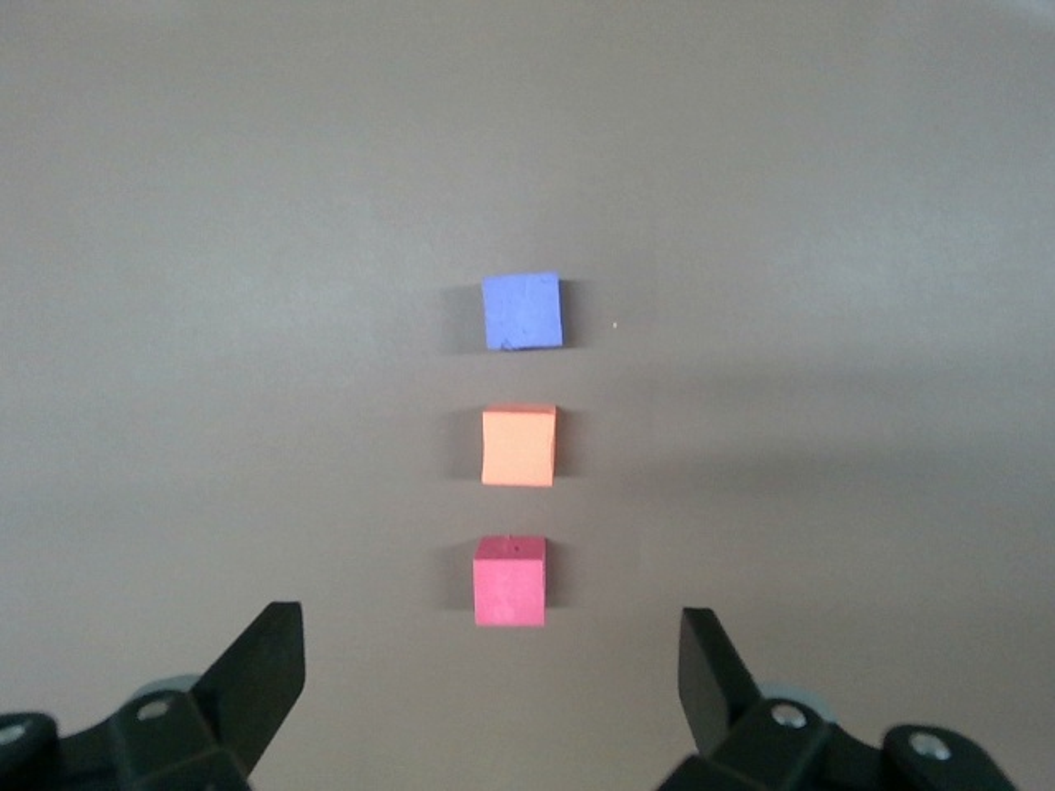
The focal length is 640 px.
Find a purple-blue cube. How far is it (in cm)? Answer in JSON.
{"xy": [521, 304], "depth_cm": 51.8}
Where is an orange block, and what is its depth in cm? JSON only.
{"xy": [518, 429], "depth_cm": 52.3}
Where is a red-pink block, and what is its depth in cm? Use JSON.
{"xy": [506, 561], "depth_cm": 54.3}
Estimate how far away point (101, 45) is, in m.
0.563
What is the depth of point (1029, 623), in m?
0.589
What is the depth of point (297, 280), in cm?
58.0
